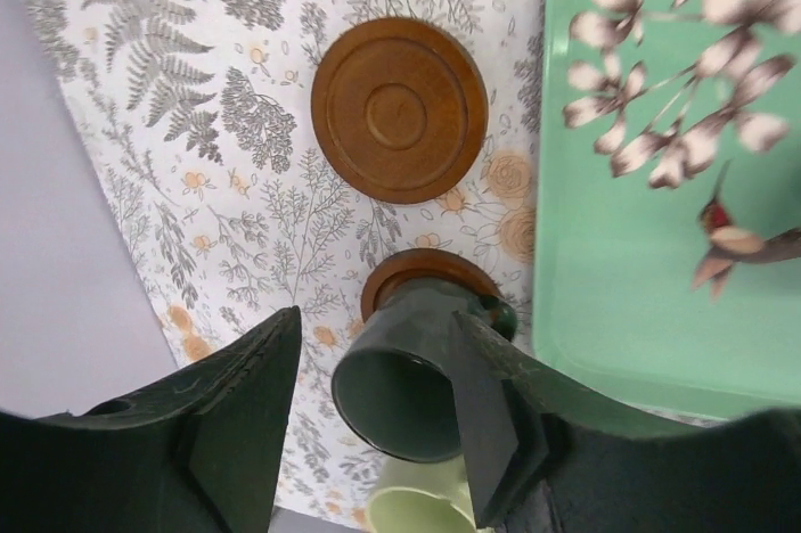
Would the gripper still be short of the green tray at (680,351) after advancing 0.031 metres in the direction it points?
yep
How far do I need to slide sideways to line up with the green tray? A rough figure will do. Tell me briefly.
Best guess: 0.19 metres right.
